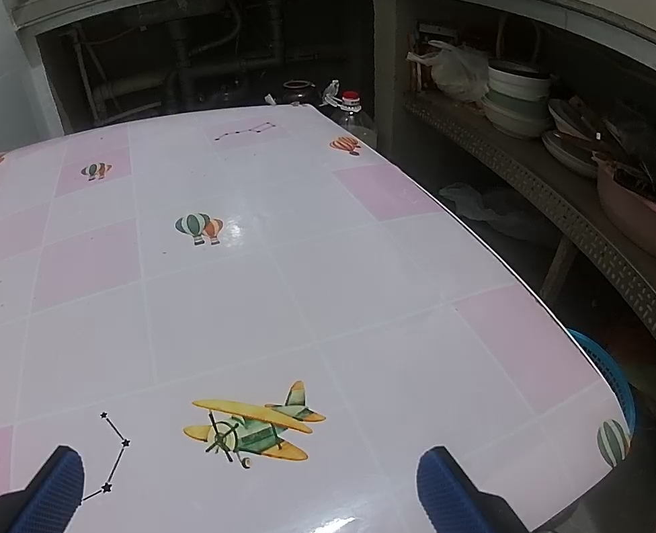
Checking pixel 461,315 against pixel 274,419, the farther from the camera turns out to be pixel 461,315.
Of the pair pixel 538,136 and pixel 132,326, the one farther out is pixel 538,136.
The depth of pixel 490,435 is 7.1 inches.
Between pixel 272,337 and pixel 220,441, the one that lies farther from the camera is pixel 272,337.
